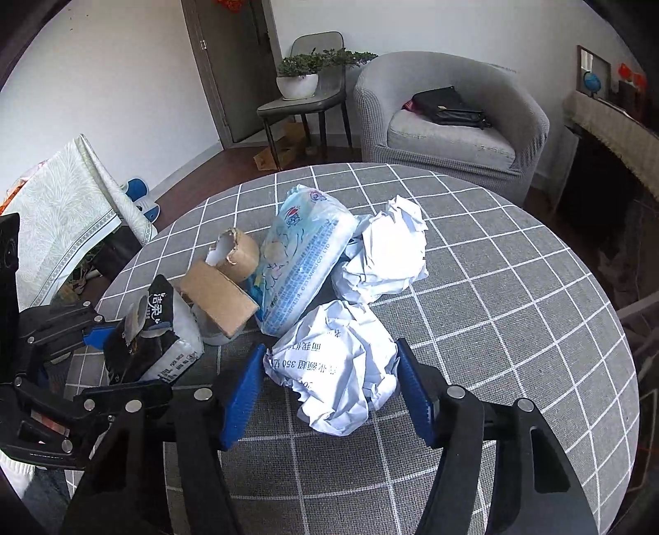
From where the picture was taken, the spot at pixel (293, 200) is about 0.13 m away.
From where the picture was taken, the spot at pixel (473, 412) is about 0.06 m away.
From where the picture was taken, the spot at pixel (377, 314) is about 0.14 m away.
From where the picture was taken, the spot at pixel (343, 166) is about 0.26 m away.
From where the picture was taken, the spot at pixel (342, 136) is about 1.49 m away.
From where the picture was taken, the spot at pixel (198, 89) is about 1.51 m away.
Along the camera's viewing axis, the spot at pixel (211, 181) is 1.57 m out.
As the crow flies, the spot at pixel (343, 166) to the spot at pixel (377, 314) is 0.18 m.
